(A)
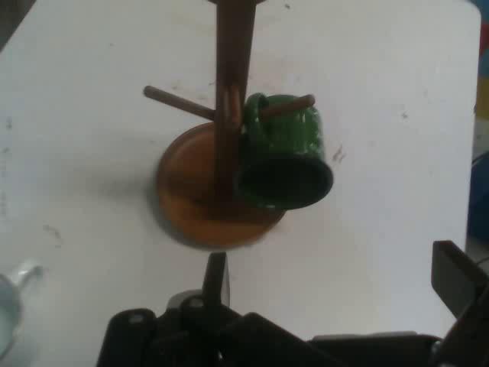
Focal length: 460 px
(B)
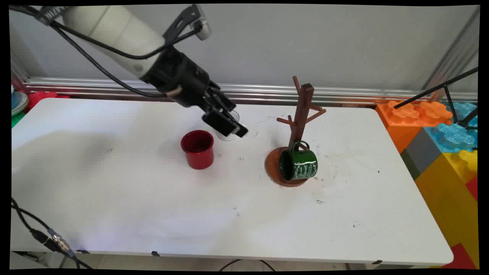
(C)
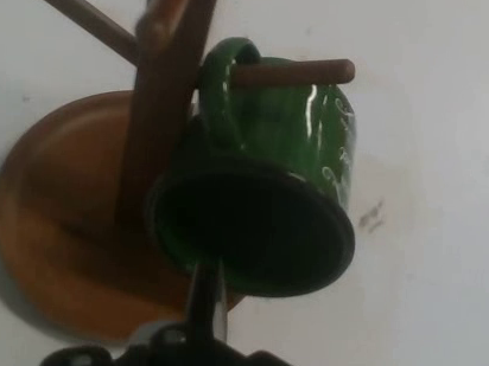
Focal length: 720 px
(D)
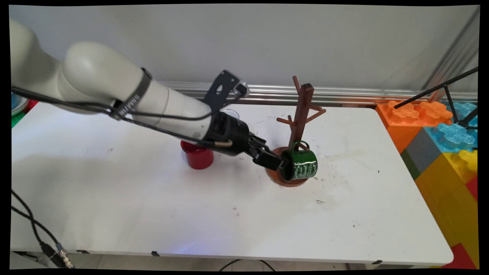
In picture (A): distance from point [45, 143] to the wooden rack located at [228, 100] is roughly 0.30 m
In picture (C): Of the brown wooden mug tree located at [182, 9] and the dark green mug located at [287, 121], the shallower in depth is the brown wooden mug tree.
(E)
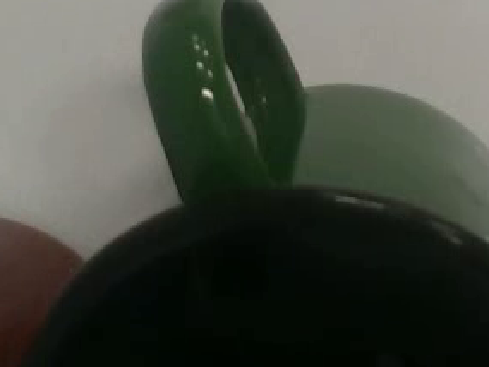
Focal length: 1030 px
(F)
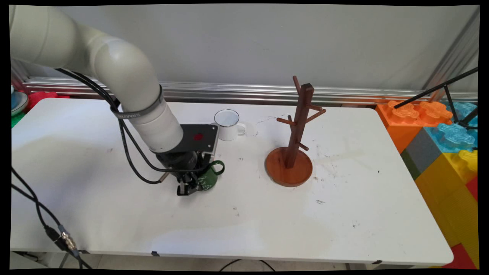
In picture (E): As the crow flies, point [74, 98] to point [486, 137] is 0.11 m.
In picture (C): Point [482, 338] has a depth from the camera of 0.42 m.
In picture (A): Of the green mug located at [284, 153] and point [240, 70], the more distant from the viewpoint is the green mug located at [284, 153].
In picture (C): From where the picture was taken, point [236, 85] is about 0.28 m away.
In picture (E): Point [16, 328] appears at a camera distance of 0.22 m.
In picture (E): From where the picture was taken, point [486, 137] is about 0.26 m away.
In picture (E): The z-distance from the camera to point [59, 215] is 0.28 m.
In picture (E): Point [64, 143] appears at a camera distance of 0.27 m.
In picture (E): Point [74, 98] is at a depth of 0.27 m.
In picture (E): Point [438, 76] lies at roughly 0.26 m from the camera.
